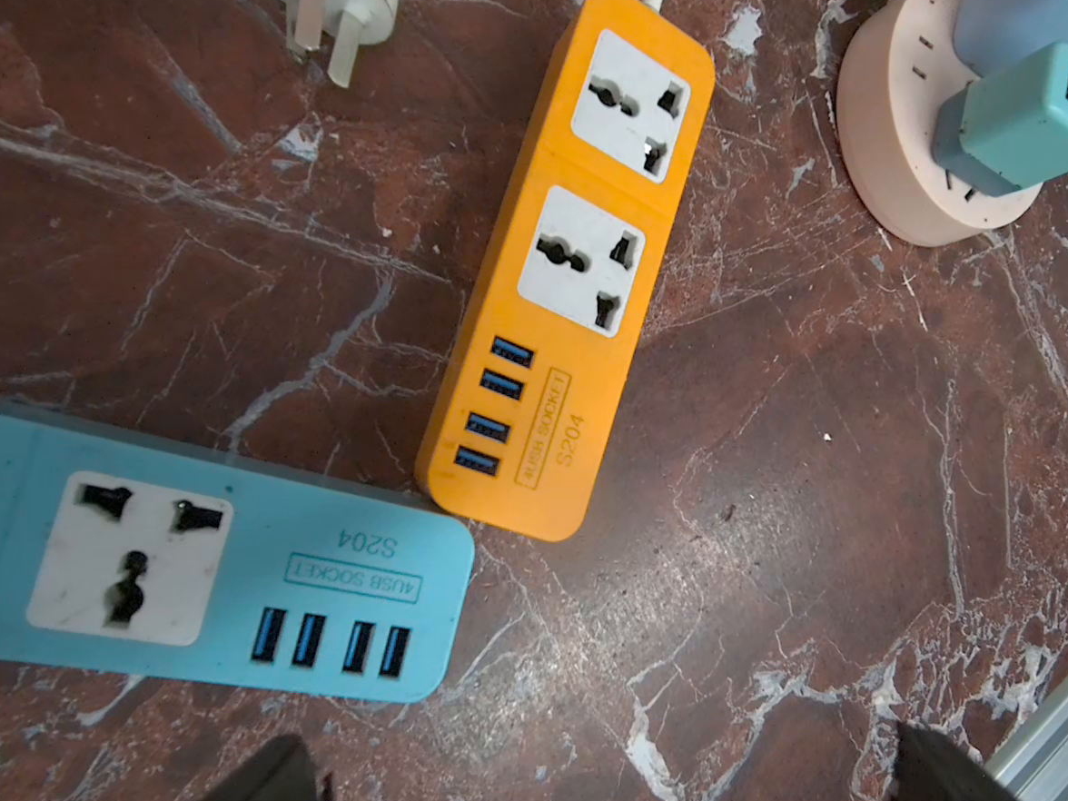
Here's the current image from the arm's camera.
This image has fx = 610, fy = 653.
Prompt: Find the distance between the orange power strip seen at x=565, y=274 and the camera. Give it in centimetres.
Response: about 18.4 centimetres

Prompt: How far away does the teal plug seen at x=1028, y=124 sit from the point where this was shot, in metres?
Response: about 0.211 metres

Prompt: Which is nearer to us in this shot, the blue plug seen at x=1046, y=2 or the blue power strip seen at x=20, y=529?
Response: the blue power strip

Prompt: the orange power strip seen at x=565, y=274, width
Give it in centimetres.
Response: about 5.2 centimetres

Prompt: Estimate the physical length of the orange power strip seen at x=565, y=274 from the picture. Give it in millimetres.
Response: about 158 millimetres

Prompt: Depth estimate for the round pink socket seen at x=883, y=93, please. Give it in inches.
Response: about 9.4 inches

